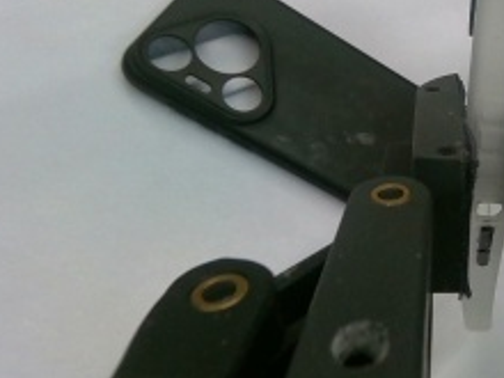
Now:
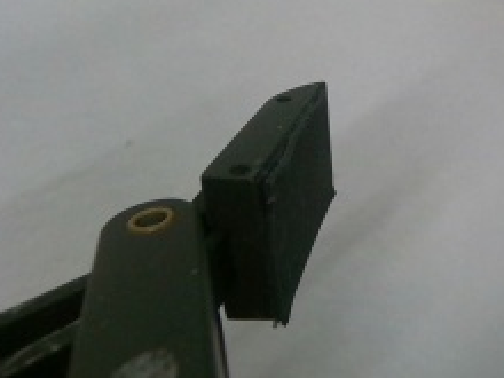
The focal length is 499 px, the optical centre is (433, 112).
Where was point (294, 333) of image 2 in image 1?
out of view
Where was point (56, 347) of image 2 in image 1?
on the gripper
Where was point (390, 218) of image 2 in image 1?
out of view
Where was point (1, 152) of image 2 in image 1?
out of view
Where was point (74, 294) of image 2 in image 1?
on the gripper
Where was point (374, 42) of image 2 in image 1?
hidden
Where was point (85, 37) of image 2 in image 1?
out of view
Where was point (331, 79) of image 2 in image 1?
hidden
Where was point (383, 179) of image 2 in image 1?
out of view
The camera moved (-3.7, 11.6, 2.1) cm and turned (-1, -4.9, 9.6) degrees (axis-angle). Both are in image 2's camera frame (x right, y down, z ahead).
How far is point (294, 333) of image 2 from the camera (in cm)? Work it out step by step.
Match in image 1: out of view, so can't triangulate
Estimated depth ≈ 13.0 cm
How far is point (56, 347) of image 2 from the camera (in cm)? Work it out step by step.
Match in image 1: it moves with the camera, so can't triangulate
Estimated depth ≈ 5.7 cm
